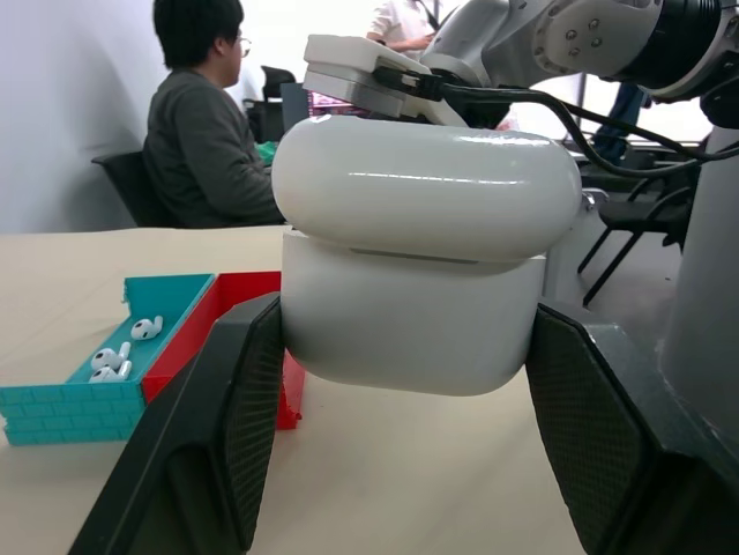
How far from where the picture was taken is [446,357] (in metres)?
0.085

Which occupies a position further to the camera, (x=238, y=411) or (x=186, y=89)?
(x=186, y=89)

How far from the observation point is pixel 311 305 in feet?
0.286

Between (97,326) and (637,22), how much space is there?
43.6cm

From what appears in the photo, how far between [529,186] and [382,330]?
3.6 cm

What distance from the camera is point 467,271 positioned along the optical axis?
8.2cm

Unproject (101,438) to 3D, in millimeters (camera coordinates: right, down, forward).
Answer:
(-145, 87, 248)

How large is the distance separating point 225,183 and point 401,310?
929mm

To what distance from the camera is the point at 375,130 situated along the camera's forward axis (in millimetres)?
79

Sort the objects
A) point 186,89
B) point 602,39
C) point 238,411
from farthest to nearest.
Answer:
point 186,89
point 602,39
point 238,411

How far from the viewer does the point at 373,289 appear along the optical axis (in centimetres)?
8.4

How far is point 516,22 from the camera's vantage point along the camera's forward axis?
0.256m

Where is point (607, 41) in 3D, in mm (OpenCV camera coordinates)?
(133, -132, 252)

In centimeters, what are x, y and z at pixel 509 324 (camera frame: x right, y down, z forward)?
(2.6, 0.8, 8.4)

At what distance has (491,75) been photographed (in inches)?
10.55

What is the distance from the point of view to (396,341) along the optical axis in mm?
86

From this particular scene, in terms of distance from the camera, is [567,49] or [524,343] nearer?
[524,343]

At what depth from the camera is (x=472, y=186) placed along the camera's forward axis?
7.4 cm

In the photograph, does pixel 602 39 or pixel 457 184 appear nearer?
pixel 457 184

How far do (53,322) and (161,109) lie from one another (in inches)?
28.58

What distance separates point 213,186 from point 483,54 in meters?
0.789

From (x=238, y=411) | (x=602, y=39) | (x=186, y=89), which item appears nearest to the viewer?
(x=238, y=411)

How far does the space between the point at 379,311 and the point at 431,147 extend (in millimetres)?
30
